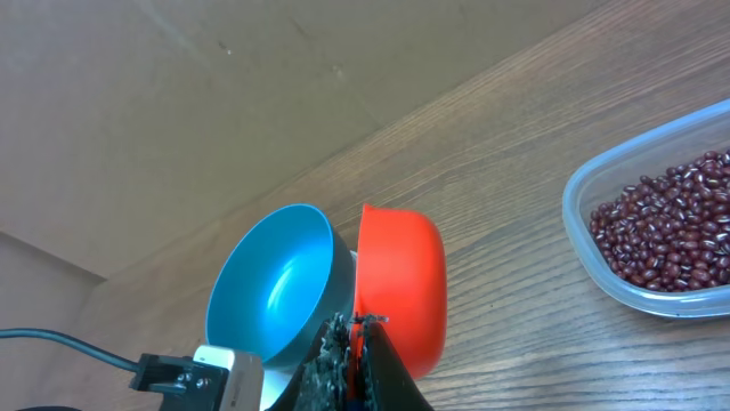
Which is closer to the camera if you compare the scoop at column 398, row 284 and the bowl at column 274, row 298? The scoop.
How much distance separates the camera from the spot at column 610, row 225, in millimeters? Approx. 261 mm.
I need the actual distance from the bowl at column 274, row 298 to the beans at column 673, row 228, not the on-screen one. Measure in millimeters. Approx. 366 mm.
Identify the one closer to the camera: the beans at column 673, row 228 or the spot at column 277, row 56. The beans at column 673, row 228.
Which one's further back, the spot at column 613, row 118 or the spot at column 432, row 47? The spot at column 432, row 47.
